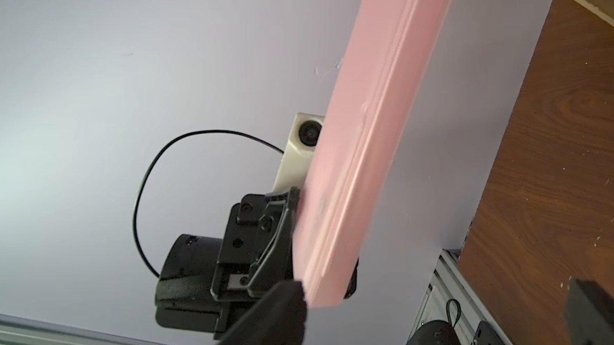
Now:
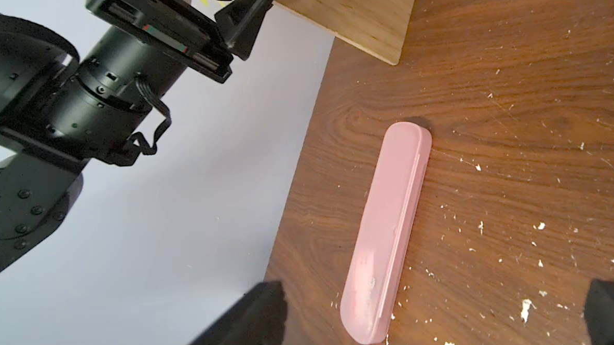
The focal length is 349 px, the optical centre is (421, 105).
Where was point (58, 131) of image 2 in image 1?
moved
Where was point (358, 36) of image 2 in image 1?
out of view
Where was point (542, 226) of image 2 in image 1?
out of view
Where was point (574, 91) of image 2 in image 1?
out of view
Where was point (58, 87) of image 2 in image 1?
moved
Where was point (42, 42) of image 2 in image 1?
moved
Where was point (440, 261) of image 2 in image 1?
out of view
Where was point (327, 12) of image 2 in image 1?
out of view
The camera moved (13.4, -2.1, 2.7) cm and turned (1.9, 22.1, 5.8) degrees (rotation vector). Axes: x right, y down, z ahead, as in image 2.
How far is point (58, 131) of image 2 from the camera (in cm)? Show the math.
In image 1: it moved, so can't triangulate
Estimated depth ≈ 27.3 cm
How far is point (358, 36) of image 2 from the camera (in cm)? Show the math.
In image 1: out of view, so can't triangulate
Estimated depth ≈ 46.7 cm
